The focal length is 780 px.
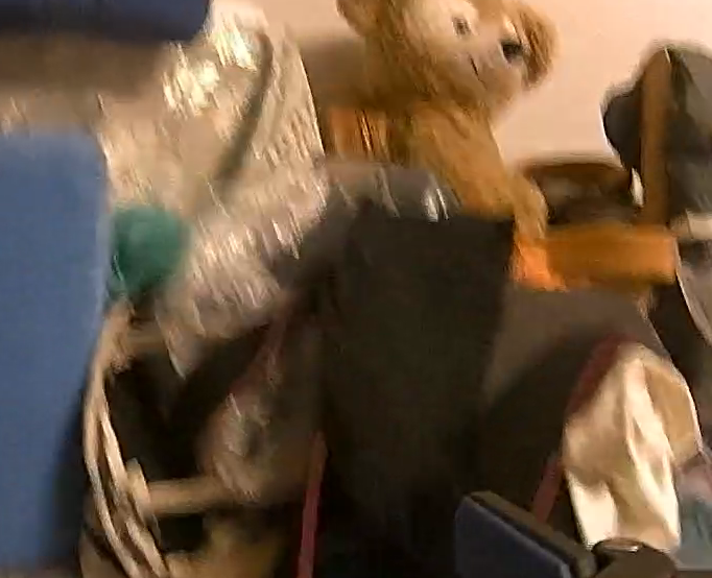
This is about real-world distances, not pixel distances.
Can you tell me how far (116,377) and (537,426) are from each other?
299 millimetres

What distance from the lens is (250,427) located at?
19.62 inches

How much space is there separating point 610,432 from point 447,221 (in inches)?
7.95

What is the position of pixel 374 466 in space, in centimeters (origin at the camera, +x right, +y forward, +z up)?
(1.2, 45.4, -10.5)

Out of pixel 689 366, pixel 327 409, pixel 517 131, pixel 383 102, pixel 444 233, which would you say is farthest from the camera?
pixel 517 131

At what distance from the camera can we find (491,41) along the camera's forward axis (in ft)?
2.460

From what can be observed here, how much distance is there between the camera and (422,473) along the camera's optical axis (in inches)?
17.93

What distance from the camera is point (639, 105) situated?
820mm

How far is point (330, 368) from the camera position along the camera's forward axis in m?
0.491

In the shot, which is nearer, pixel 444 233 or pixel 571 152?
pixel 444 233

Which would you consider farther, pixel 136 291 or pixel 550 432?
pixel 136 291

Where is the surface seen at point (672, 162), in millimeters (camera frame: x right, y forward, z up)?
(326, 741, 128)

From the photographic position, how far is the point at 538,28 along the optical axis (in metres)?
0.837

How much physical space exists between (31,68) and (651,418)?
1.743ft

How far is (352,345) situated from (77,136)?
268mm

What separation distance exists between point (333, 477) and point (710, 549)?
0.801ft

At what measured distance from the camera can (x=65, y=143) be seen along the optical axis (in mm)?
549

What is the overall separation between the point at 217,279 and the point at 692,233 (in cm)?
41.7

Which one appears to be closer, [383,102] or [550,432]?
[550,432]

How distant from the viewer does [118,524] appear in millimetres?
498

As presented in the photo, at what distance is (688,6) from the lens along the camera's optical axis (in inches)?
42.72

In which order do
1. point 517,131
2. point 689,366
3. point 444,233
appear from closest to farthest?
point 444,233 → point 689,366 → point 517,131

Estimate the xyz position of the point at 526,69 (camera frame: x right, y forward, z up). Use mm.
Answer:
(199, 847, 246)
